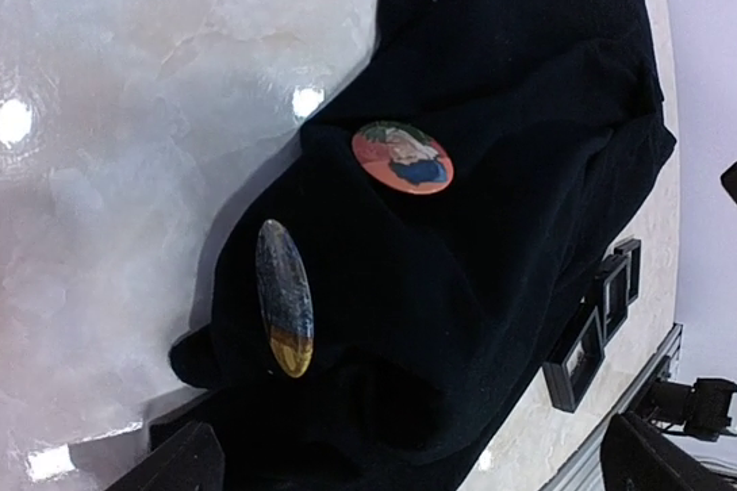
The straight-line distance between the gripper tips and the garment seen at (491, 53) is 22.6 centimetres.
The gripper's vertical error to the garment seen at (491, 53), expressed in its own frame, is 5.7 centimetres up.
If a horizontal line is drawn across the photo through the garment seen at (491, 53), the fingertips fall below it.
